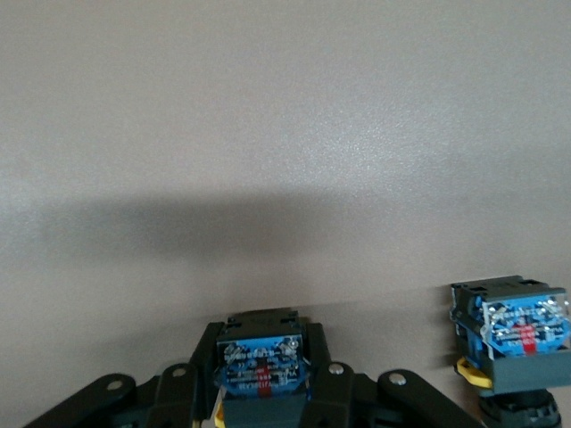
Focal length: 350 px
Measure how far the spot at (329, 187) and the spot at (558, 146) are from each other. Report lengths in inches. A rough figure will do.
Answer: Approx. 4 inches
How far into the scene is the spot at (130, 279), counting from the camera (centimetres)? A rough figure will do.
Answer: Approx. 16 centimetres
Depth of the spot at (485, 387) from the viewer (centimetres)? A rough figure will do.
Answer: Approx. 14 centimetres
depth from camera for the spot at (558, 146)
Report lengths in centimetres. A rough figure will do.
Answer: Approx. 15 centimetres
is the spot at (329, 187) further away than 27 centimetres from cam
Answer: No
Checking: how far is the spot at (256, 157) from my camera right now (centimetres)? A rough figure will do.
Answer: Approx. 15 centimetres
